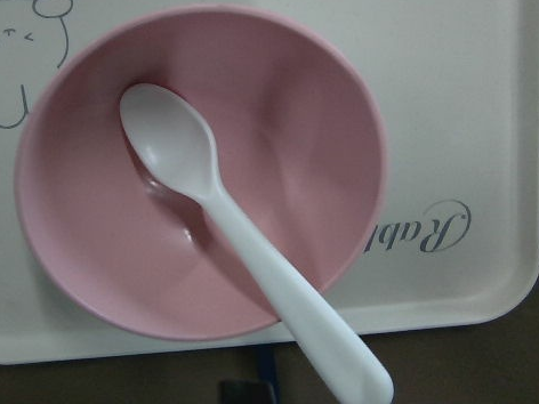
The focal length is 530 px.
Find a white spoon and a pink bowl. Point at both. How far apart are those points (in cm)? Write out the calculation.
White spoon: at (170, 138), depth ≈ 23.8 cm
Pink bowl: at (127, 247), depth ≈ 22.7 cm
Gap in the image plane ≈ 5.0 cm
Depth gap = 23.8 − 22.7 = 1.1 cm
Total distance = √(gap in the image plane² + depth gap²) = √(5.0² + 1.1²) = 5.1 cm
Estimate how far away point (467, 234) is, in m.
0.271
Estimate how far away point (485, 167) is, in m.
0.265
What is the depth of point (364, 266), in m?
0.274
